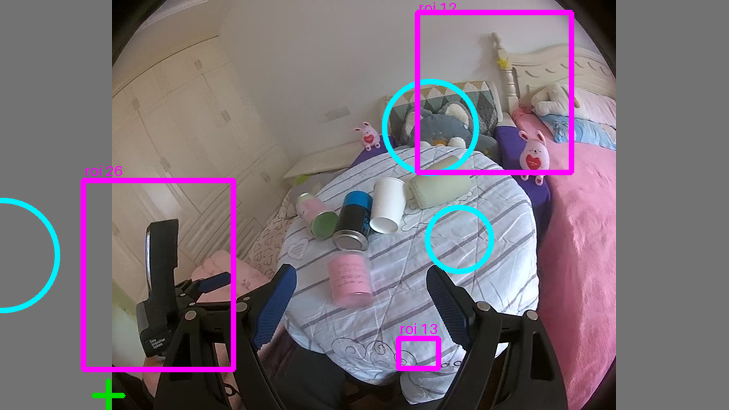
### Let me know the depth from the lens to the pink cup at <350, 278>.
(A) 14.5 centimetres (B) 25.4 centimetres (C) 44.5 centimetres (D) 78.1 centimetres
B

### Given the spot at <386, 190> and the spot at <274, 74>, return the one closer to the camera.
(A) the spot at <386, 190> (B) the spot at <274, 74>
A

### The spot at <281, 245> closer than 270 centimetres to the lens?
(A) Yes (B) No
A

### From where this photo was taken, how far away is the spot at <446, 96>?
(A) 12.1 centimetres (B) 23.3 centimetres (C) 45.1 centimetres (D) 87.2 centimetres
D

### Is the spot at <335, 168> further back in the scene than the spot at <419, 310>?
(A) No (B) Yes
B

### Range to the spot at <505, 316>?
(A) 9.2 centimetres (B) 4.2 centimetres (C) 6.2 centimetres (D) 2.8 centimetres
C

